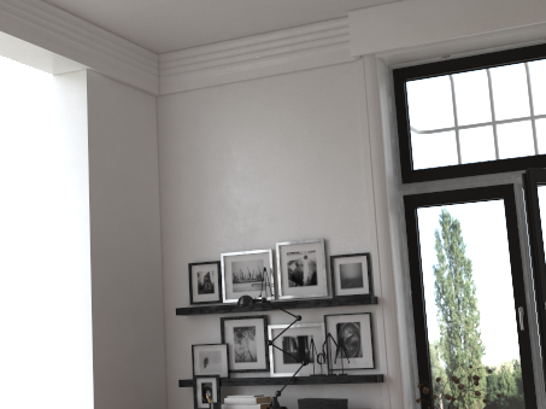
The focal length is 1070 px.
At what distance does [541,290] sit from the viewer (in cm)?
688

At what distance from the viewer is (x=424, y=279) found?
777 cm

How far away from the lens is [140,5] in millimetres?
7334

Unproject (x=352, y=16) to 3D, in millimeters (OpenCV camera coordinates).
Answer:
(569, -1355, 7749)

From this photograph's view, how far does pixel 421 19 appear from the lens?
24.7ft

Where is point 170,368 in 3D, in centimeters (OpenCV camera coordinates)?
(-78, 125, 819)

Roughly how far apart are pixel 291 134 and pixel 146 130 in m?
1.16

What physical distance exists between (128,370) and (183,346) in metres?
0.60

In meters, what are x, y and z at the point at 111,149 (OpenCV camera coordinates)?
(-1.19, -0.41, 7.80)

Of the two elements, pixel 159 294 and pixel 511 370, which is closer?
pixel 511 370

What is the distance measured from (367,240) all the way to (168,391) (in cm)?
193

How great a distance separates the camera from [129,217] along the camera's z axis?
7.94 meters

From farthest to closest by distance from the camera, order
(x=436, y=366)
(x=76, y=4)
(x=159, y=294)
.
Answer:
(x=159, y=294), (x=436, y=366), (x=76, y=4)

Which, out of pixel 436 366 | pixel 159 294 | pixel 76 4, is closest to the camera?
pixel 76 4

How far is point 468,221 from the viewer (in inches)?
303

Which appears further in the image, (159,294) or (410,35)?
(159,294)

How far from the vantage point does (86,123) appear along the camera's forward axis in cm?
754

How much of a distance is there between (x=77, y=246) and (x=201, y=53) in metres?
1.92

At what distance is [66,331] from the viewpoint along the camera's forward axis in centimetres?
740

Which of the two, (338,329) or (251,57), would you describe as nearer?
(338,329)

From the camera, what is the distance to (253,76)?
814cm

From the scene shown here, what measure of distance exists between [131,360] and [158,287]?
2.26ft

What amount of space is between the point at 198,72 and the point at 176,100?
0.29m
